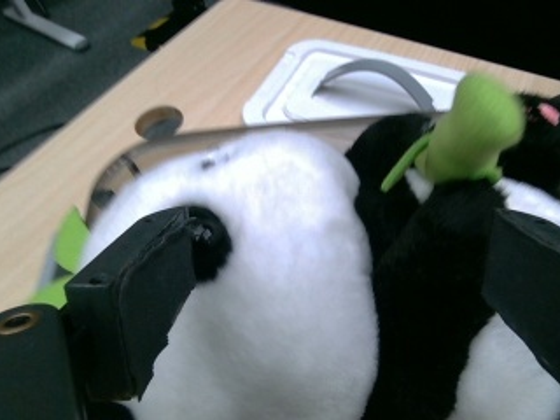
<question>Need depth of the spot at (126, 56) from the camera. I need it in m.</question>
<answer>1.577 m</answer>
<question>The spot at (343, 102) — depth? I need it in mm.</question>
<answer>393 mm</answer>
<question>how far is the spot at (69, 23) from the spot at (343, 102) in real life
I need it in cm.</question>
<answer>182.8 cm</answer>
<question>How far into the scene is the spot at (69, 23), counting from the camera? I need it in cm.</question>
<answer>174.4 cm</answer>
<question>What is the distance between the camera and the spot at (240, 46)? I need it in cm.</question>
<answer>46.8 cm</answer>
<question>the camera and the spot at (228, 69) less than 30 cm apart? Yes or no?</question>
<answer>no</answer>
